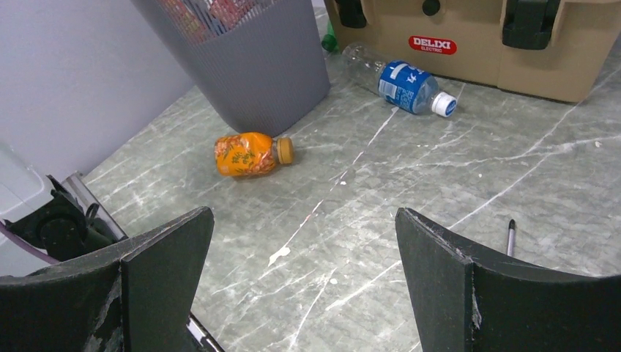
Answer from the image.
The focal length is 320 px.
**Question:** How far is the surface at (453, 61) from me, looking through this camera, in cm? No need to be exact. Say it as you would aloud.
**Answer:** Forty-nine centimetres

**Question:** How far is the surface at (239, 39) from me, looking through this camera, in cm? No need to be exact. Say it as you would aloud.
**Answer:** Forty-two centimetres

**Question:** How far is the surface at (167, 73) from me, looking through this camera, in cm? No need to be exact. Say it as you would aloud.
**Answer:** Seventy-three centimetres

**Question:** How far is the surface at (238, 216) from me, looking through this camera, in cm? No need to be exact. Say it as you would aloud.
**Answer:** Forty-seven centimetres

